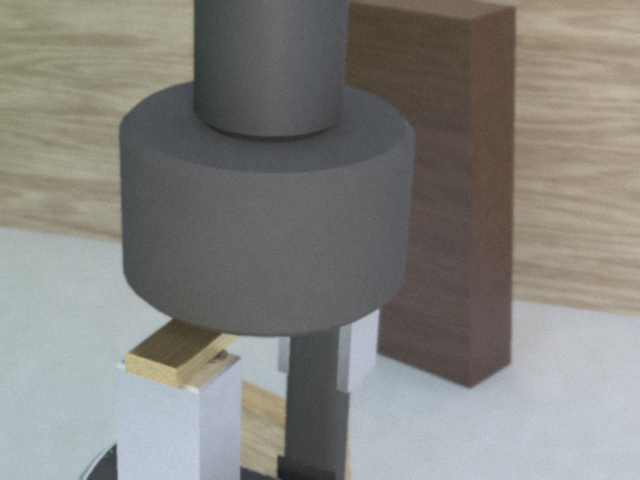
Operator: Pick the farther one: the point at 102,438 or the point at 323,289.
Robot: point at 102,438
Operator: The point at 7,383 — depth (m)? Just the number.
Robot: 2.64
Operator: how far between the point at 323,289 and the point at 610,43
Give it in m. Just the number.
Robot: 2.37
